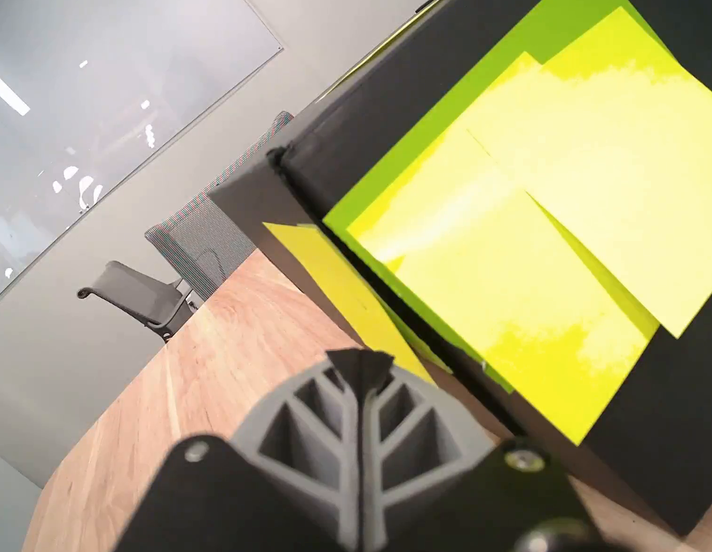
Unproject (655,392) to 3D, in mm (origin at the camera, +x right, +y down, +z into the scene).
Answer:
(78, 31, 113)

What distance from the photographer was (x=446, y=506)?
0.222 ft

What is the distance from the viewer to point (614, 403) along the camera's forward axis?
111mm

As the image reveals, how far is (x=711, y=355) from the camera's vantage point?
4.60 inches

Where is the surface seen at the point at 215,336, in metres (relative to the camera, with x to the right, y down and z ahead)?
(-0.197, 0.087, 0.645)

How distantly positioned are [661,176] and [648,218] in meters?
0.014

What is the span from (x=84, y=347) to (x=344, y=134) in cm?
275.1

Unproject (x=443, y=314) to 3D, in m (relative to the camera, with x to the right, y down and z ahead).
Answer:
(0.021, 0.009, 0.109)

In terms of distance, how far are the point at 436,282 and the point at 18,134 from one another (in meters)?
2.801

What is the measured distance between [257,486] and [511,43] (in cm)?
12.8

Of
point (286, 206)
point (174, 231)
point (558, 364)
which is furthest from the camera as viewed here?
point (174, 231)

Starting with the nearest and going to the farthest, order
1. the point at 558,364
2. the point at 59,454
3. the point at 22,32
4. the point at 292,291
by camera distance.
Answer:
1. the point at 558,364
2. the point at 292,291
3. the point at 22,32
4. the point at 59,454

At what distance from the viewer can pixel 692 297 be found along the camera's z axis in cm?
10.7

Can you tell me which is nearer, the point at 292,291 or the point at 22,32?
the point at 292,291

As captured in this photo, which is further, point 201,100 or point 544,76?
point 201,100

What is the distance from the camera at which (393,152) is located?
4.53 inches

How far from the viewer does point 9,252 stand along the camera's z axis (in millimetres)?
2191

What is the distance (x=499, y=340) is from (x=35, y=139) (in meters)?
2.790

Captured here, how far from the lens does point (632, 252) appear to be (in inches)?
4.33

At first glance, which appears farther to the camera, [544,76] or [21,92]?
[21,92]

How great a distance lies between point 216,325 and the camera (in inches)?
27.28

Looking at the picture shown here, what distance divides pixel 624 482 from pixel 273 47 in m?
2.961

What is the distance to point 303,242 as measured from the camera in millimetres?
145
